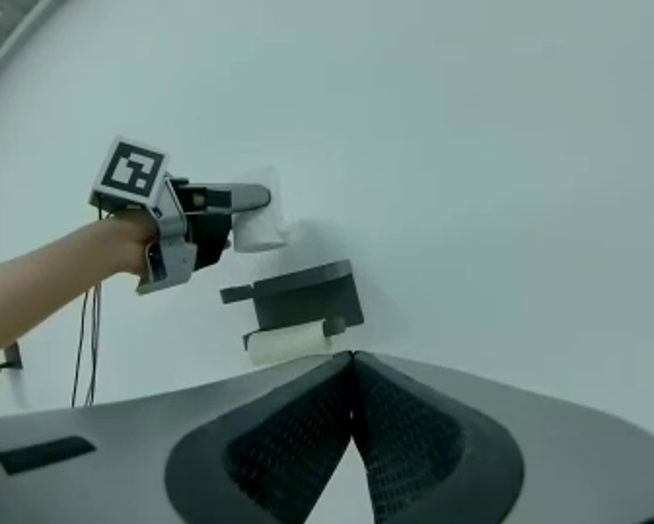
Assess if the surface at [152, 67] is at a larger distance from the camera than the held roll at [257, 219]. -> yes
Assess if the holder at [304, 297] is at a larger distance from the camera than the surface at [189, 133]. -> no
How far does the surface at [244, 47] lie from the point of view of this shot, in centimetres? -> 50.1 cm
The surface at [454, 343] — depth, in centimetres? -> 39.8 cm
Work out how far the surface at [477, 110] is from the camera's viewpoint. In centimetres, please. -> 38.6 cm
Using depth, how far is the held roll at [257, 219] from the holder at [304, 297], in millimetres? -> 151 mm
